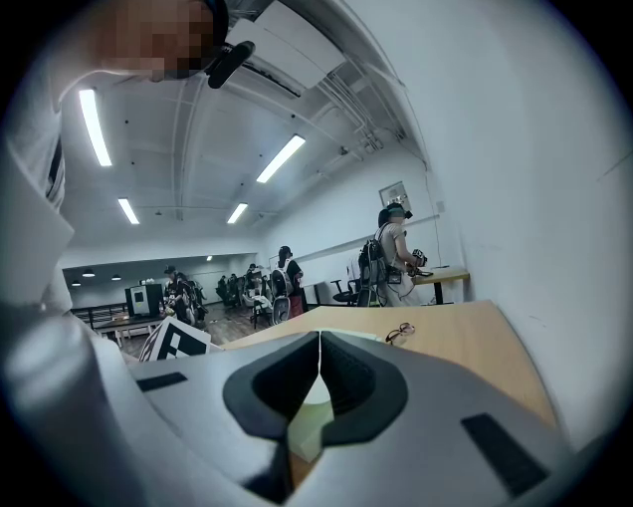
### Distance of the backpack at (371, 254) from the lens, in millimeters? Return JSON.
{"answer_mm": 1287}

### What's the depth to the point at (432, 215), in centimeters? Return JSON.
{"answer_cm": 202.3}

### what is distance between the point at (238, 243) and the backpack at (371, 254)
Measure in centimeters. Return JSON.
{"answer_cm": 518.6}

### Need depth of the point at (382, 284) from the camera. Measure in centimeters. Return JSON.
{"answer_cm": 124.8}

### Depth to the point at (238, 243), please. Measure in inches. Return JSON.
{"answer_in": 204.6}

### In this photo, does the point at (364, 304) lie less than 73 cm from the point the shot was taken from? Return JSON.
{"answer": false}

